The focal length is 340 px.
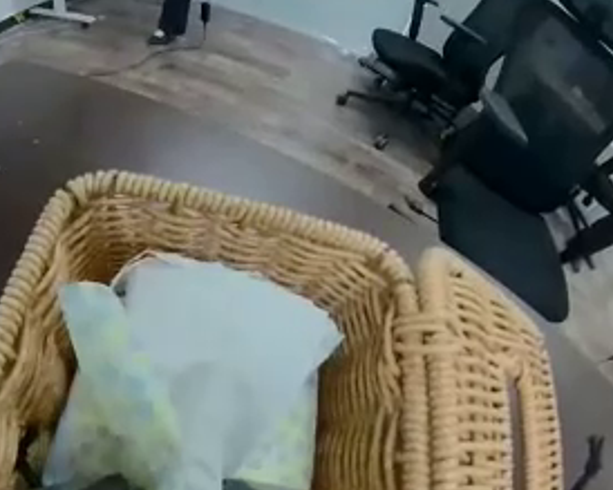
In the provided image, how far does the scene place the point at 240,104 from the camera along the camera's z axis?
1.776 m

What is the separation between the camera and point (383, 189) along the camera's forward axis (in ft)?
5.843

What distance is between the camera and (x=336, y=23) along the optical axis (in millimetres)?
2657

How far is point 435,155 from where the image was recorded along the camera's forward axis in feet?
7.378

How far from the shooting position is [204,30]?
226.9 cm

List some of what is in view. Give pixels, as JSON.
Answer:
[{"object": "holder", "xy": [227, 206]}, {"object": "tissues", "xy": [189, 372]}]

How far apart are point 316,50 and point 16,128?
110.88 inches

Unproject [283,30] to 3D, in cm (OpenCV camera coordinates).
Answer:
(-8.9, -174.7, 270.3)

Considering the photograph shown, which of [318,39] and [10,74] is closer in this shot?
[10,74]

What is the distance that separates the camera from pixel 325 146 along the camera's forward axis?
1.804 m

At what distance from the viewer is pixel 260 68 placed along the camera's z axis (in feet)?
6.948

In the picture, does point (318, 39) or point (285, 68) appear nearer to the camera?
point (285, 68)

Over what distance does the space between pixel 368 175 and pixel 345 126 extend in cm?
39.7

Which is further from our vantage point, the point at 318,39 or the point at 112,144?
the point at 318,39

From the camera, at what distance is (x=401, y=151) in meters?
2.096

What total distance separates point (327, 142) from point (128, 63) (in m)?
1.188

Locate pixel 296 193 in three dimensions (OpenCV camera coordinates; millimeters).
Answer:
(-7, -42, 288)

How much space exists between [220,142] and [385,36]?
205.8 cm
